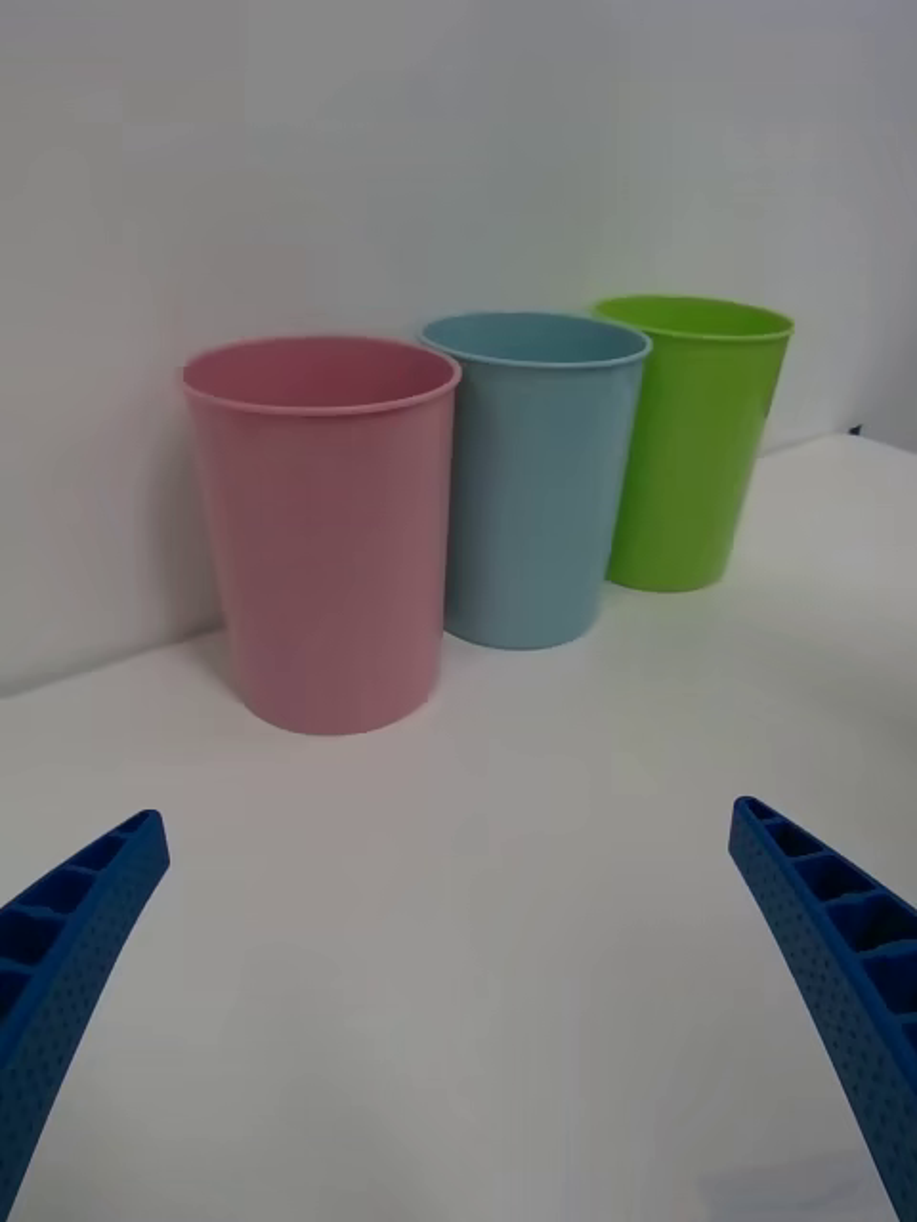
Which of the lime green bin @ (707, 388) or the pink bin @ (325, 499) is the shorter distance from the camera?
pink bin

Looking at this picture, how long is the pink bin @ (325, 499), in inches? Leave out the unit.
10.6

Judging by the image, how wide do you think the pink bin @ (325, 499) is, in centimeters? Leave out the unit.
14.3

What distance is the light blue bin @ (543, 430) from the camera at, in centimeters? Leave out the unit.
49.5

